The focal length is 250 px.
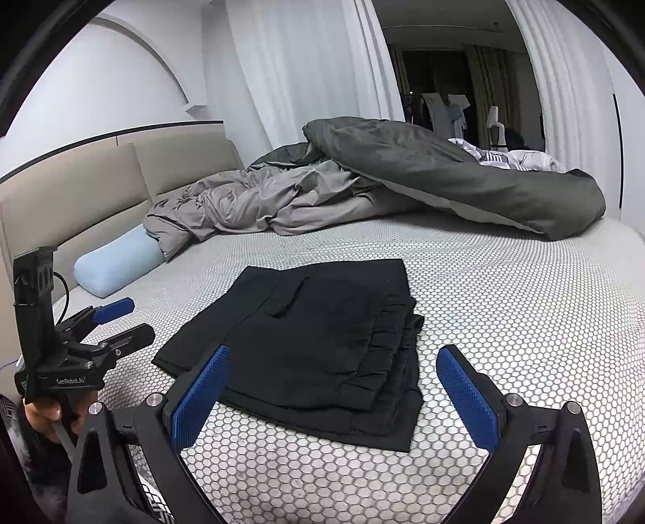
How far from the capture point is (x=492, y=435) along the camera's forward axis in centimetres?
5.0

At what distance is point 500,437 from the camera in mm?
47

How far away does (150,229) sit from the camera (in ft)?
2.393
